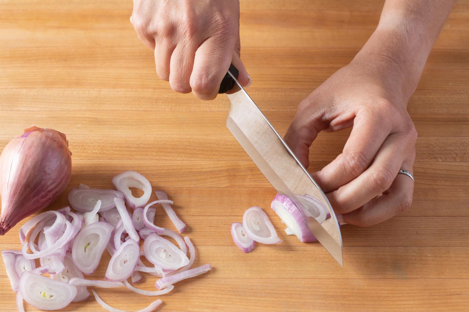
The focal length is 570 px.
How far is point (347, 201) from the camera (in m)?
0.382
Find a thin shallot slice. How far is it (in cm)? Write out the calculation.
Position in the image: (45, 291)
Opposite edges: (19, 284), (72, 299)
Size in the image = √((72 - 19)² + (299 - 284)²) = 55 px
Physical size ≈ 3.6 cm
Depth = focal length × physical size / size in the image = 570 × 3.6 / 55 = 37.3 cm
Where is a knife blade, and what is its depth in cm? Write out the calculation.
Position in the image: (280, 164)
Opposite edges: (228, 71), (342, 265)
Size in the image = √((342 - 228)² + (265 - 71)²) = 225 px
Physical size ≈ 15.8 cm
Depth = focal length × physical size / size in the image = 570 × 15.8 / 225 = 40.0 cm
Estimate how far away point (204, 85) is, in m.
0.387
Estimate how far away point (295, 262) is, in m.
0.398
